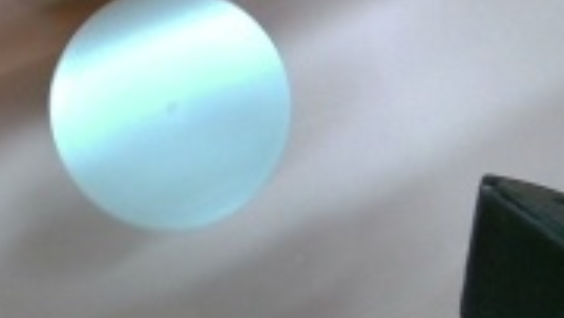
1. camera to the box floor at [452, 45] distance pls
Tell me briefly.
The box floor at [452, 45] is at a depth of 18.7 cm.
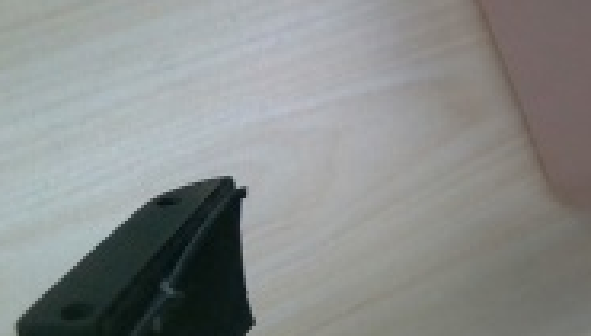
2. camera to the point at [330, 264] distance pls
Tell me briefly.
The point at [330, 264] is at a depth of 25.8 cm.
